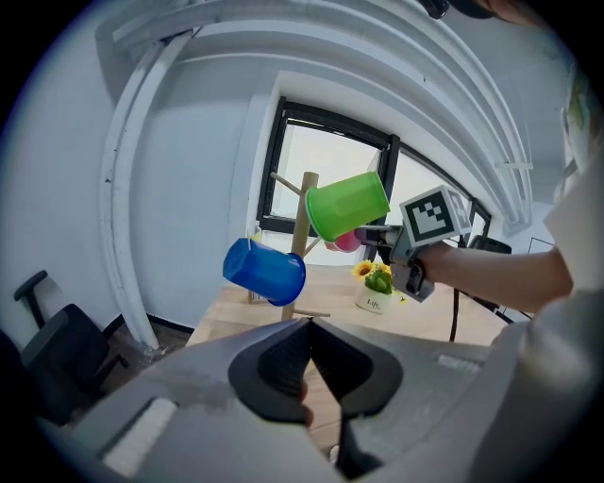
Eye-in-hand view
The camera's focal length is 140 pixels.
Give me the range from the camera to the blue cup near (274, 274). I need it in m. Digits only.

0.141

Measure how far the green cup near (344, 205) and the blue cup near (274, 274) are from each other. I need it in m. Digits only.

0.099

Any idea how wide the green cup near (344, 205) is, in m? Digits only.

0.050

